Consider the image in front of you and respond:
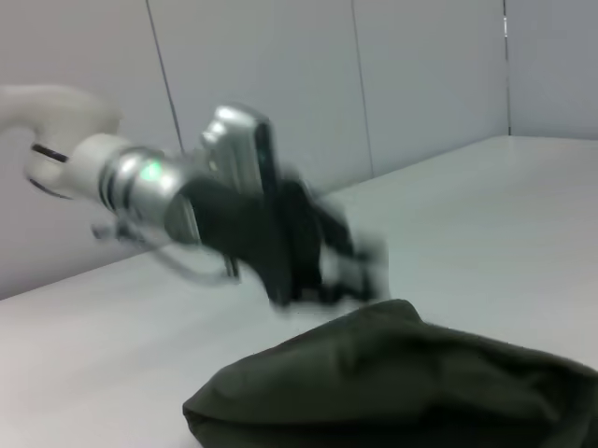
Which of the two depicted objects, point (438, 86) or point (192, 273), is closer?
point (192, 273)

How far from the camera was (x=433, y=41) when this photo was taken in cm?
117.9

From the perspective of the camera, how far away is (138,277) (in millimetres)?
866

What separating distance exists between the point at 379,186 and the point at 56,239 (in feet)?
1.947

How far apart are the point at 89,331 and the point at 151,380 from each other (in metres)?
0.177

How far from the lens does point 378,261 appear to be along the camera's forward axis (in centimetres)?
74.9

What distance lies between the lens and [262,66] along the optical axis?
3.286 feet

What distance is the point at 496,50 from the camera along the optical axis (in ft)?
4.133

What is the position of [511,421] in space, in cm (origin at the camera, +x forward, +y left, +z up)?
(38.9, -14.1, -13.4)

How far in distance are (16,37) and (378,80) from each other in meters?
0.651

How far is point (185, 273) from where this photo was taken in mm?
850

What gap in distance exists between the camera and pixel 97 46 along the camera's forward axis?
856 millimetres

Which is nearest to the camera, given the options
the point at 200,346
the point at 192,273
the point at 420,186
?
the point at 200,346

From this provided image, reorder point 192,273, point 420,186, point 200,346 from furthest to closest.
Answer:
point 420,186, point 192,273, point 200,346

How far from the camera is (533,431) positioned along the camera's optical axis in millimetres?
382

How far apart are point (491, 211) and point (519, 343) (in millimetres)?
381

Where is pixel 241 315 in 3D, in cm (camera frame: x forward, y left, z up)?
(68.2, 7.6, -10.8)

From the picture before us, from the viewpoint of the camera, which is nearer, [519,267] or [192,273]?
[519,267]

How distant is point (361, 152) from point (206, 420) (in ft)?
2.606

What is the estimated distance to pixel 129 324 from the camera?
71.3 centimetres

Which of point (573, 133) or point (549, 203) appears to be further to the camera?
point (573, 133)

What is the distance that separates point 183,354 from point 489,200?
0.551 m

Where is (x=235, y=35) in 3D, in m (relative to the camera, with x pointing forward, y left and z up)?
(0.960, 0.116, 0.320)
